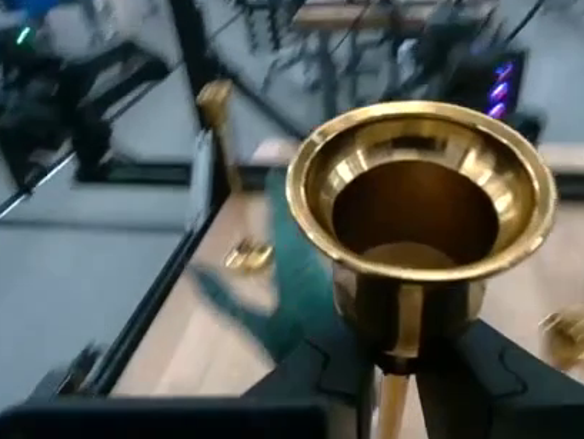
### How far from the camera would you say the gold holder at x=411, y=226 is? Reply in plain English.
From the viewpoint of this photo, the gold holder at x=411, y=226 is 0.09 m away.

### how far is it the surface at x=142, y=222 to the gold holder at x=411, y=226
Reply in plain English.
distance from the surface at x=142, y=222 to the gold holder at x=411, y=226 is roughly 2.34 m

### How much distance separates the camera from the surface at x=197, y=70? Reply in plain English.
The picture puts the surface at x=197, y=70 at a depth of 0.70 m.

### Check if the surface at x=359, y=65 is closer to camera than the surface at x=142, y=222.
no

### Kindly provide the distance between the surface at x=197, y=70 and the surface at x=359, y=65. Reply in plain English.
The distance of the surface at x=197, y=70 from the surface at x=359, y=65 is about 2.64 m.

